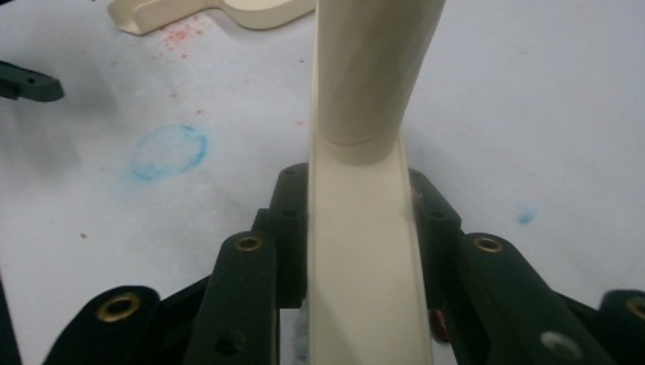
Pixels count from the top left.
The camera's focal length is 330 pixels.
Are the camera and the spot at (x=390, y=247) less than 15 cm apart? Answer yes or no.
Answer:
yes
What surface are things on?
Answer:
Things are on a white surface with some blue and red marks.
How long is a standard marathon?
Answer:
About 42.2 kilometres
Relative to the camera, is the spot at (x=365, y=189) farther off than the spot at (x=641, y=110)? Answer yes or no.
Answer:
no
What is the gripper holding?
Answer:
A cream-coloured plastic object
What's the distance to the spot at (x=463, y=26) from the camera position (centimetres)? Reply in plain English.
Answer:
It's about 26.1 cm away.
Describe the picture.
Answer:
Dark gripper fingers with brass-coloured fittings are around a cream-coloured object above a white surface marked with blue and red, with another cream item near the top edge.
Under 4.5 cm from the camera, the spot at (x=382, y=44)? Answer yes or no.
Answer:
no
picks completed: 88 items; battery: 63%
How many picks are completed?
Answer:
88 items
